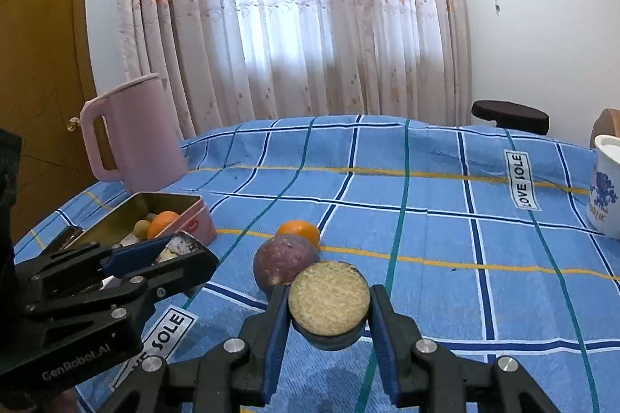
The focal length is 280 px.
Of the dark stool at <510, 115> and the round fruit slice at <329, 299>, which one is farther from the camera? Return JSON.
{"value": "dark stool"}
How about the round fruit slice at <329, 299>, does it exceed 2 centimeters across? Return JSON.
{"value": true}
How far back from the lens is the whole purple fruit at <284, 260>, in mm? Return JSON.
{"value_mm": 184}
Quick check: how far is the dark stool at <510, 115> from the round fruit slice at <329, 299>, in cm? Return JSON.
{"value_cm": 199}
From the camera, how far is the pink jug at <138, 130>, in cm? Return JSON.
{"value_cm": 40}
